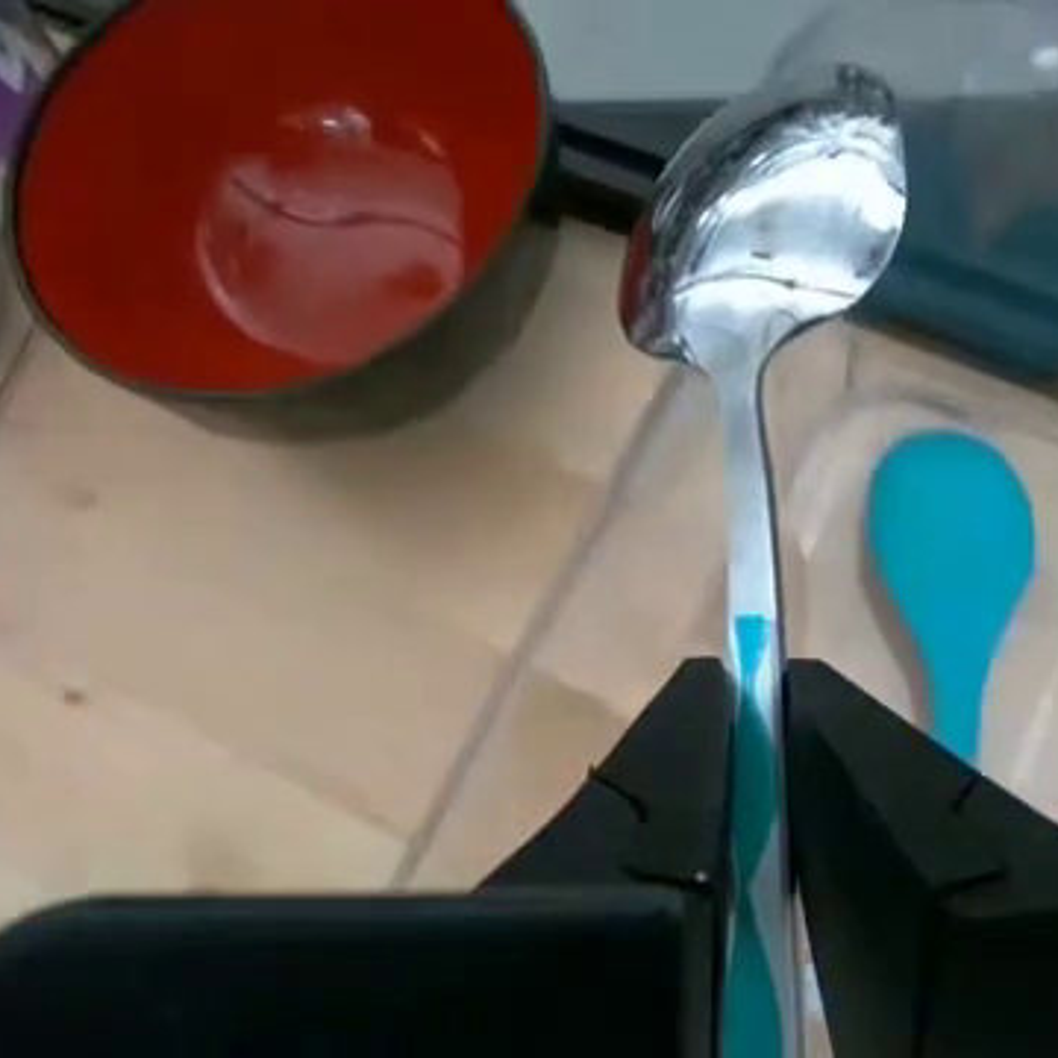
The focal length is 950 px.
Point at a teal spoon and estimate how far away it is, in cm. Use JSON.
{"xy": [950, 509], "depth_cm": 20.3}
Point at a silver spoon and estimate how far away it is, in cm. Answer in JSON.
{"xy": [765, 233], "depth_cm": 11.7}
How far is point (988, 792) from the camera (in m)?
0.072
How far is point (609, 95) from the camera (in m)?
0.241
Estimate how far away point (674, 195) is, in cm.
12.7
